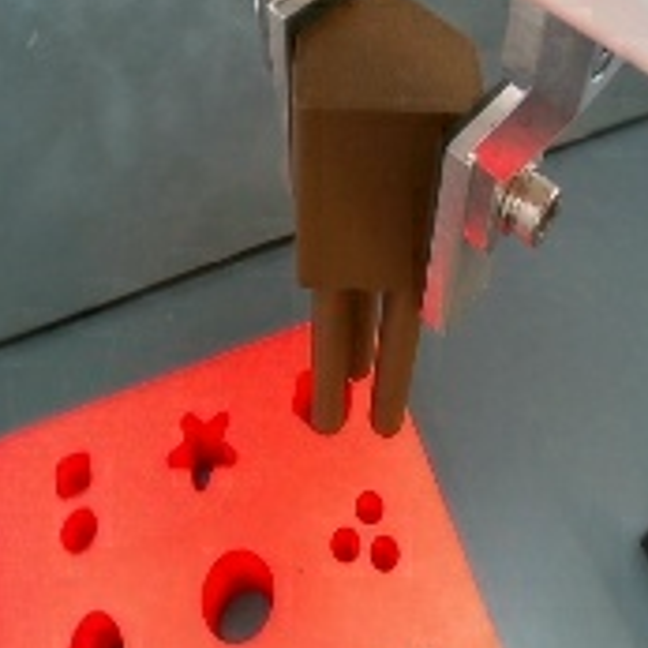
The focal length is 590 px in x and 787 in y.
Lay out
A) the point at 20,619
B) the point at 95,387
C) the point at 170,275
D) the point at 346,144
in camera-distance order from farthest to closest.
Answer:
the point at 170,275 > the point at 95,387 > the point at 20,619 > the point at 346,144

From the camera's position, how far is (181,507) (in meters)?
0.31

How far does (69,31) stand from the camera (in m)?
0.40

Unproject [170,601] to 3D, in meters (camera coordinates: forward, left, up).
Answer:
(0.285, 0.075, -0.102)

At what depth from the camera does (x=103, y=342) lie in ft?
1.36

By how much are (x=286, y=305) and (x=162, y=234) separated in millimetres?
97

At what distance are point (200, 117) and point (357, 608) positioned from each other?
27.7 cm

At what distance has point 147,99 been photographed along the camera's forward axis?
41.3cm

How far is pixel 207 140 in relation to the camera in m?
0.43

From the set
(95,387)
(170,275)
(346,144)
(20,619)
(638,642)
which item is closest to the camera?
(346,144)

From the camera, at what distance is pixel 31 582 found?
28.9 centimetres

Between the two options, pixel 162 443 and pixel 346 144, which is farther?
pixel 162 443

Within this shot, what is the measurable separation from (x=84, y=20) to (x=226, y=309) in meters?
0.17

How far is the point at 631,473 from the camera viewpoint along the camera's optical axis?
14.65 inches

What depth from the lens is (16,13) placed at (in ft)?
1.26

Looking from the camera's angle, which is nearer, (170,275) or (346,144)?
(346,144)

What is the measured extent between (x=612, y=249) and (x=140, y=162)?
0.36 m

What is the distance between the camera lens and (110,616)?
0.28 m

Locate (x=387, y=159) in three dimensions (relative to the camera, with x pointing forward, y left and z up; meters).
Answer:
(0.121, -0.013, 0.025)

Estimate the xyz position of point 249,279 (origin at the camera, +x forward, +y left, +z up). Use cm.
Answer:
(44.1, 5.6, 2.5)

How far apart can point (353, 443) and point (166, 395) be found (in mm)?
109

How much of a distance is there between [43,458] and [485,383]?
0.909ft
